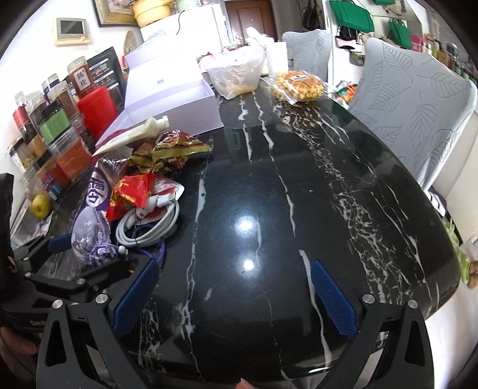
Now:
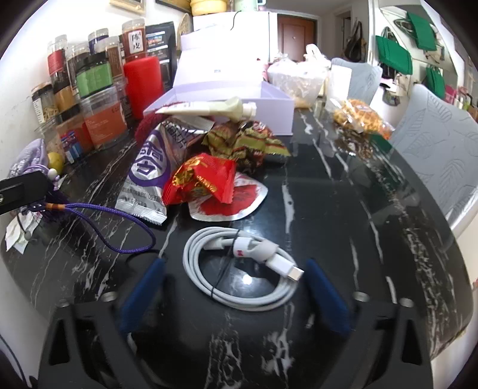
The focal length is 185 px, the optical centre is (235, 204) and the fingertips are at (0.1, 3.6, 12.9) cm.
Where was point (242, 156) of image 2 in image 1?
[161, 165]
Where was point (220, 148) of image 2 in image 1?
[146, 164]
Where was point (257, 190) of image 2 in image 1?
[175, 191]
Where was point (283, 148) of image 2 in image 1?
[203, 145]
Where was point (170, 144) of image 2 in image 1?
[109, 174]
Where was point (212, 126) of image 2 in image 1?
[132, 151]
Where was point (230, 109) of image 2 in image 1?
[145, 131]
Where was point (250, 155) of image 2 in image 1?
[167, 163]
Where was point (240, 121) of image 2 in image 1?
[158, 135]
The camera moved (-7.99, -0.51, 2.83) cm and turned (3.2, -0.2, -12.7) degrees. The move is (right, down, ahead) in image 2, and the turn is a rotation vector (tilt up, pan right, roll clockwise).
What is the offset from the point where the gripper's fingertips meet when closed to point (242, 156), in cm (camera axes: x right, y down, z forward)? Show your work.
In image 1: (161, 165)
Lens distortion: too large to triangulate
Estimated depth ≈ 16.9 cm
Right of the camera = (x − centre x) × depth ÷ focal length = (242 − 235) × 16.9 ÷ 185 = 0.6 cm
Down from the camera = (y − centre y) × depth ÷ focal length = (156 − 204) × 16.9 ÷ 185 = -4.4 cm
Offset = (right, down, depth) − fingertips = (0.6, -4.4, 16.9) − (0.1, 3.6, 12.9) = (0.5, -8.0, 4.0) cm
Would the fingertips close on that exact spot? no
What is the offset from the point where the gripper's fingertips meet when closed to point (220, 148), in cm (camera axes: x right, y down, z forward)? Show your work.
In image 1: (146, 164)
Lens distortion: too large to triangulate
Estimated depth ≈ 17.0 cm
Right of the camera ≈ -1.4 cm
Down from the camera ≈ -5.3 cm
Offset = (right, down, depth) − fingertips = (-1.4, -5.3, 17.0) − (0.1, 3.6, 12.9) = (-1.5, -8.9, 4.1) cm
Would the fingertips close on that exact spot? no
